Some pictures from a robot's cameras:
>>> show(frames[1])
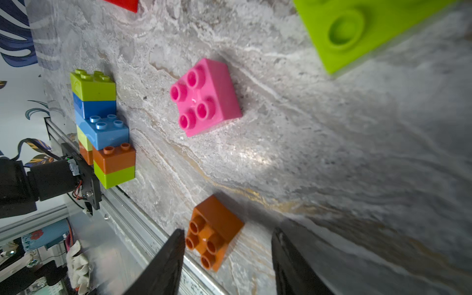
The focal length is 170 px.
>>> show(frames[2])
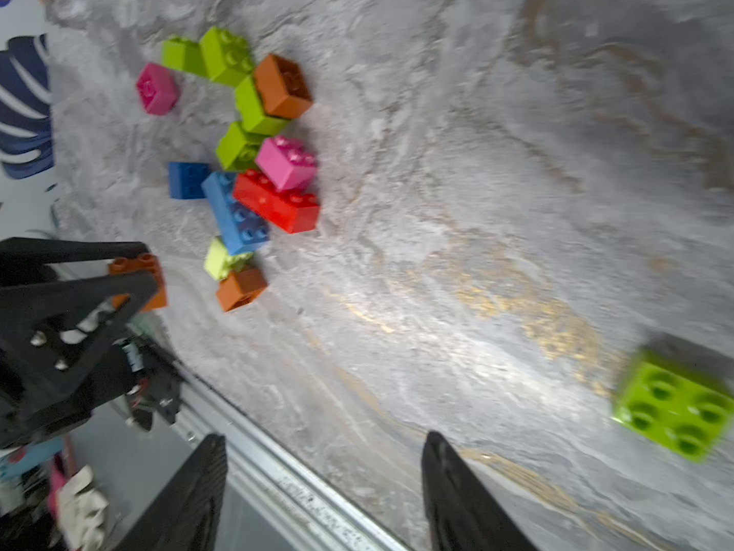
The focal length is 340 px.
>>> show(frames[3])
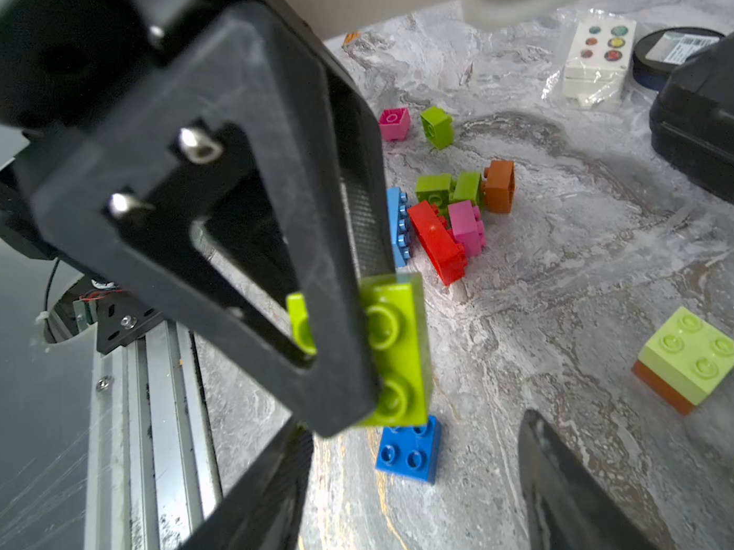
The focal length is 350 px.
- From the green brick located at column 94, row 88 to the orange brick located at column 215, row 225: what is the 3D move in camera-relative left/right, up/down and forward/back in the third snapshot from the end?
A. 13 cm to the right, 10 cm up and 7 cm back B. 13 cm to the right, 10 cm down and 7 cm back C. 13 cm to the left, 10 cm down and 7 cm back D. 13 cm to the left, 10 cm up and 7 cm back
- B.
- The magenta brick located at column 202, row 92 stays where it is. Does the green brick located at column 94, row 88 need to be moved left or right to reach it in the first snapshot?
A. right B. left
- A.
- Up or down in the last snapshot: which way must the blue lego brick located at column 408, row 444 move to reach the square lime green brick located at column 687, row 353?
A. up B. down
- A.
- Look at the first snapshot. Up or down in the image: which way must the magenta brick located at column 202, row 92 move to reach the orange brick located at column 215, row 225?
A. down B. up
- A.
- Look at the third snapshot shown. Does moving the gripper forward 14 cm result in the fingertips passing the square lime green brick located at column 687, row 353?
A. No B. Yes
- B.
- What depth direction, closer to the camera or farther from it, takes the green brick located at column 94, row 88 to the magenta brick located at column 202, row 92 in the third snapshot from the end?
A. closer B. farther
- A.
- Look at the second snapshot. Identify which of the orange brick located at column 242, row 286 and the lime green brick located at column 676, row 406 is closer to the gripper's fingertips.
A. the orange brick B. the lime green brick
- B.
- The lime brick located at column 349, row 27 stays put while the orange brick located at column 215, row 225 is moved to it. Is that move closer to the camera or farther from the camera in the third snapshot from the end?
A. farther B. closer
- B.
